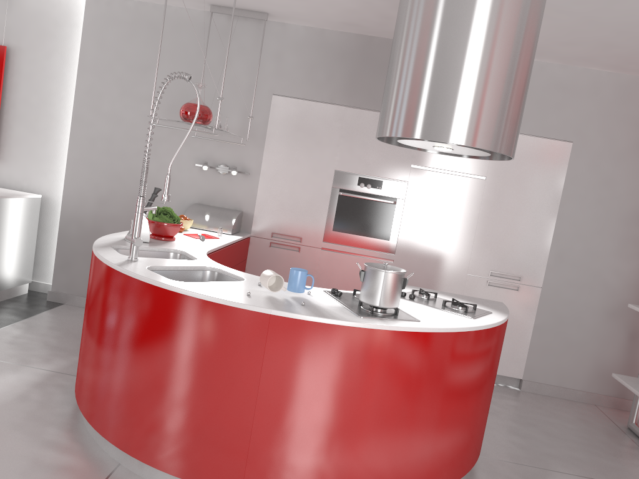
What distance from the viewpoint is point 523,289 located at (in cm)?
445

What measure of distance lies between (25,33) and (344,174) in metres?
3.05

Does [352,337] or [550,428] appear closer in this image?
[352,337]

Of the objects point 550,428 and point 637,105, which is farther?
point 637,105

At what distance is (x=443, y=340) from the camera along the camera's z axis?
2.38 meters

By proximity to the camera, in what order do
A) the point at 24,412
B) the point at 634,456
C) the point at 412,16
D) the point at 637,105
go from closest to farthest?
the point at 412,16 → the point at 24,412 → the point at 634,456 → the point at 637,105

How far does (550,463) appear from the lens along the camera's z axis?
3.26 metres

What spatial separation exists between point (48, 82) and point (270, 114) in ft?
6.65

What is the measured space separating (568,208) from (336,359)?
296 cm

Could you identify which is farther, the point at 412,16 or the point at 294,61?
the point at 294,61

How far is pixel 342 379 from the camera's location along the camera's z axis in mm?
2223

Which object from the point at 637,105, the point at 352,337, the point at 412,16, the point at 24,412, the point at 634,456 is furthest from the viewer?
the point at 637,105

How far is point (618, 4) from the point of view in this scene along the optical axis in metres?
2.96

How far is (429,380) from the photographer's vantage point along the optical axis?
2372mm

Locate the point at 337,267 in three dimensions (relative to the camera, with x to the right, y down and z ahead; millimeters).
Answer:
(152, 229, 4562)

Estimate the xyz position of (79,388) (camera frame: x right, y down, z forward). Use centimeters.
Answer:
(-121, 75, 279)

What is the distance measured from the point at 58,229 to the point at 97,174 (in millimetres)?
586

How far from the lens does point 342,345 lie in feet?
7.23

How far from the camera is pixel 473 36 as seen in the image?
7.39 ft

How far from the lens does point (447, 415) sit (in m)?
2.49

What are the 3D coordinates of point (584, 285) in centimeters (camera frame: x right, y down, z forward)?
(211, 37, 441)

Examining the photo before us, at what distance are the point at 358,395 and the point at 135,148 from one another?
10.6 ft

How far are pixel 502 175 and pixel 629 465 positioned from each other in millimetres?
2187
